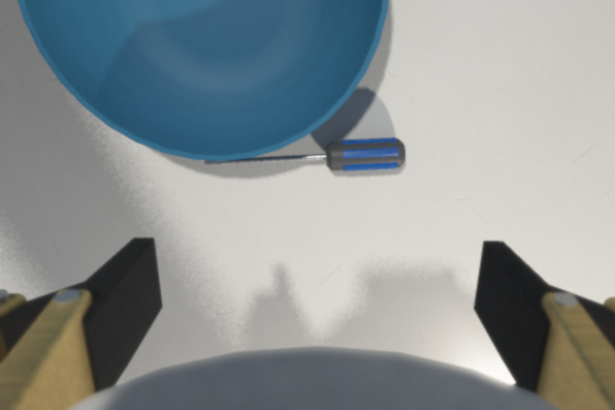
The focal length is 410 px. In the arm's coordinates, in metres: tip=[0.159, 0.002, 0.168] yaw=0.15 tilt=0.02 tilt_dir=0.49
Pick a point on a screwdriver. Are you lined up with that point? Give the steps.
Screwdriver: pixel (344, 155)
Where the gripper would land: (317, 157)
Gap right in the image: about 0.016 m
Gap up in the image: about 0.004 m
Image right, in the arm's axes = (cos(yaw), sin(yaw)) = (cos(0.15), sin(0.15)) = (0.989, 0.149)
Image up, in the arm's axes = (-sin(yaw), cos(yaw)) = (-0.149, 0.989)
Move = gap right * image right + gap up * image up = 0.016 * (0.989, 0.149) + 0.004 * (-0.149, 0.989) = (0.015, 0.006) m
New position = tip + move = (0.159, 0.002) + (0.015, 0.006) = (0.174, 0.008) m
Length of the move = sqrt(0.015^2 + 0.006^2) = 0.016 m
Lined up (within 0.02 m)? 0.016 < 0.02, so yes
